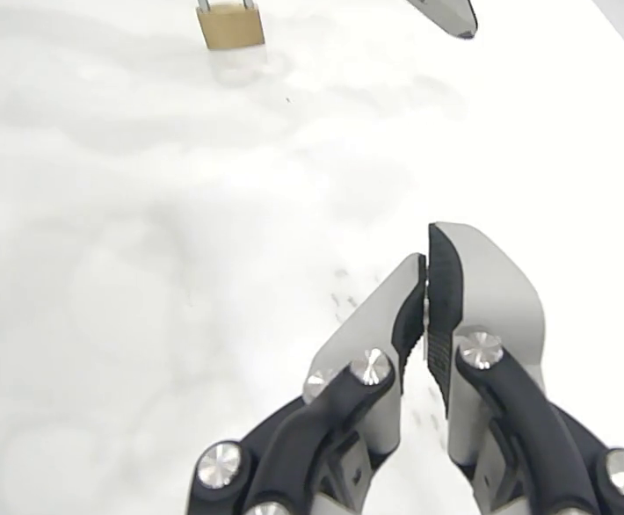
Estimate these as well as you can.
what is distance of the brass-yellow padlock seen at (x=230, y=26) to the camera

0.340 meters.

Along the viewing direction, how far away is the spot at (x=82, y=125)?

0.334 meters.

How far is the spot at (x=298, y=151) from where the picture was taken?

0.310 meters.

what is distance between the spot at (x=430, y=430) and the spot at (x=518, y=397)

0.172 meters.

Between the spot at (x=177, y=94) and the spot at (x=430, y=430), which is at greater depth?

The spot at (x=177, y=94).

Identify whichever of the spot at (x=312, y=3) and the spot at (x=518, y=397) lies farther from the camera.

The spot at (x=312, y=3).

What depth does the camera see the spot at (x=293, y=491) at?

0.067 meters.

